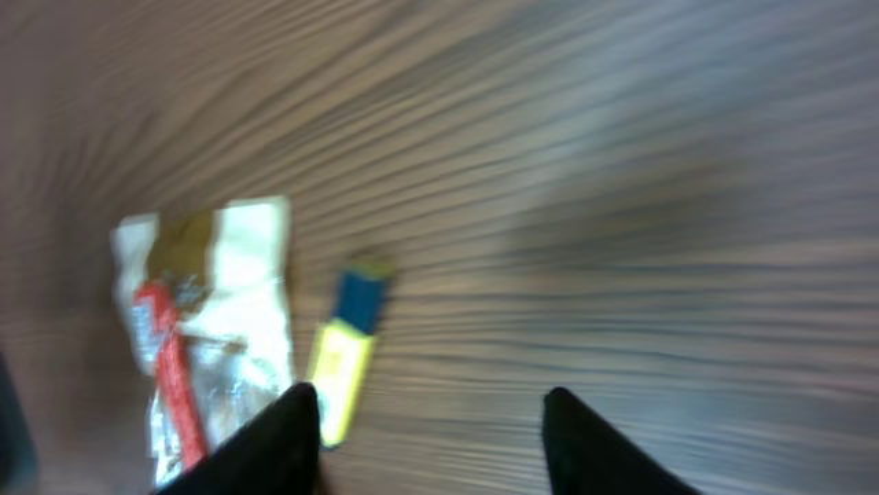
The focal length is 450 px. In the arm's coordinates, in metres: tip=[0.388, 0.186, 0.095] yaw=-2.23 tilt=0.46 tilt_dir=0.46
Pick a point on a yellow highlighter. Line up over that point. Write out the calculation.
Yellow highlighter: at (346, 336)
Where the gripper would land: (537, 277)
Gap right in the image ≈ -0.088 m
Gap up in the image ≈ -0.039 m
Image right, in the arm's axes = (cos(yaw), sin(yaw)) = (cos(-2.23), sin(-2.23)) = (-0.612, -0.790)
Image up, in the arm's axes = (-sin(yaw), cos(yaw)) = (0.790, -0.612)
Move = gap right × image right + gap up × image up = -0.088 × (-0.612, -0.790) + (-0.039) × (0.790, -0.612) = (0.023, 0.093) m
New position = tip + move = (0.388, 0.186) + (0.023, 0.093) = (0.411, 0.279) m
Length of the move = √(0.023² + 0.093²) = 0.096 m
Lined up to begin with (within 0.02 m)? 0.096 ≥ 0.02, so no
